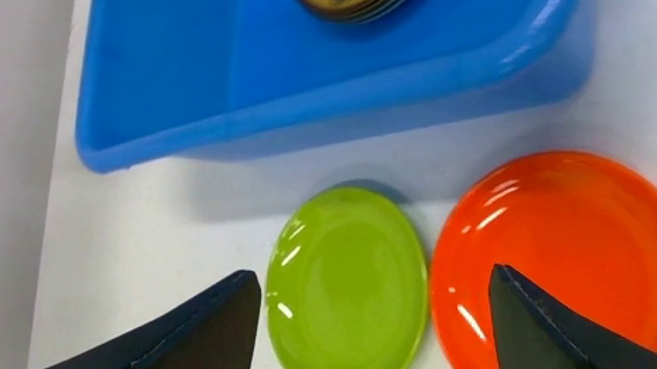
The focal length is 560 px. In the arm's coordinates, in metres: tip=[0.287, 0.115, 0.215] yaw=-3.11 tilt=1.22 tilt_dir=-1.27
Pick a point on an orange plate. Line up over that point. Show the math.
Orange plate: at (573, 218)
Spot straight below the gripper: (600, 314)
Gap right in the image ≈ -0.005 m
Gap up in the image ≈ 0.052 m
Image right, in the arm's axes = (cos(yaw), sin(yaw)) = (cos(-3.11), sin(-3.11)) = (-1.000, -0.032)
Image up, in the arm's axes = (-sin(yaw), cos(yaw)) = (0.032, -1.000)
Move = gap right × image right + gap up × image up = -0.005 × (-1.000, -0.032) + 0.052 × (0.032, -1.000) = (0.007, -0.052) m
Goal = tip + move = (0.287, 0.115) + (0.007, -0.052) = (0.294, 0.063) m
Length of the move = √(0.007² + (-0.052)²) = 0.052 m
Already lined up (within 0.02 m)? 0.052 ≥ 0.02, so no
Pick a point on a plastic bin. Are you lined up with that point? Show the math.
Plastic bin: at (204, 55)
Spot straight below the gripper: (600, 314)
Gap right in the image ≈ -0.306 m
Gap up in the image ≈ 0.243 m
Image right, in the arm's axes = (cos(yaw), sin(yaw)) = (cos(-3.11), sin(-3.11)) = (-1.000, -0.032)
Image up, in the arm's axes = (-sin(yaw), cos(yaw)) = (0.032, -1.000)
Move = gap right × image right + gap up × image up = -0.306 × (-1.000, -0.032) + 0.243 × (0.032, -1.000) = (0.314, -0.233) m
Goal = tip + move = (0.287, 0.115) + (0.314, -0.233) = (0.601, -0.118) m
Length of the move = √(0.314² + (-0.233)²) = 0.391 m
Lined up (within 0.02 m)? 0.391 ≥ 0.02, so no
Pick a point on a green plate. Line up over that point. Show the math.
Green plate: at (348, 274)
Spot straight below the gripper: (600, 314)
Gap right in the image ≈ -0.171 m
Gap up in the image ≈ 0.037 m
Image right, in the arm's axes = (cos(yaw), sin(yaw)) = (cos(-3.11), sin(-3.11)) = (-1.000, -0.032)
Image up, in the arm's axes = (-sin(yaw), cos(yaw)) = (0.032, -1.000)
Move = gap right × image right + gap up × image up = -0.171 × (-1.000, -0.032) + 0.037 × (0.032, -1.000) = (0.172, -0.032) m
Goal = tip + move = (0.287, 0.115) + (0.172, -0.032) = (0.459, 0.083) m
Length of the move = √(0.172² + (-0.032)²) = 0.175 m
Already lined up (within 0.02 m)? 0.175 ≥ 0.02, so no
